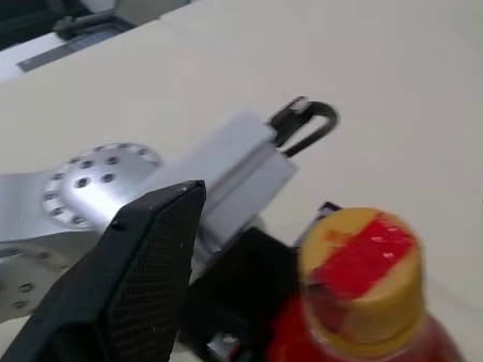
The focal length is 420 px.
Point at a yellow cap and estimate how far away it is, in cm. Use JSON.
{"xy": [374, 323], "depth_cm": 9.0}
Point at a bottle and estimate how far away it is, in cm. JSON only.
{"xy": [359, 344], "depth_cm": 9.3}
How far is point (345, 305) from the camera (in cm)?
8.8
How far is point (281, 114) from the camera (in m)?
0.157
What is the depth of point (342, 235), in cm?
9.9
